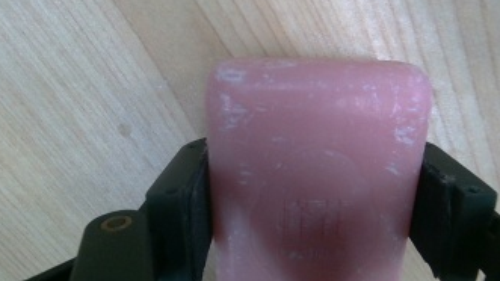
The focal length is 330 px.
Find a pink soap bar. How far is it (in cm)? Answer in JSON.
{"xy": [317, 121], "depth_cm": 6.5}
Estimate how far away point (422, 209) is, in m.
0.076
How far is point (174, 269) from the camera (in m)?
0.067
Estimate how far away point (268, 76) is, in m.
0.064
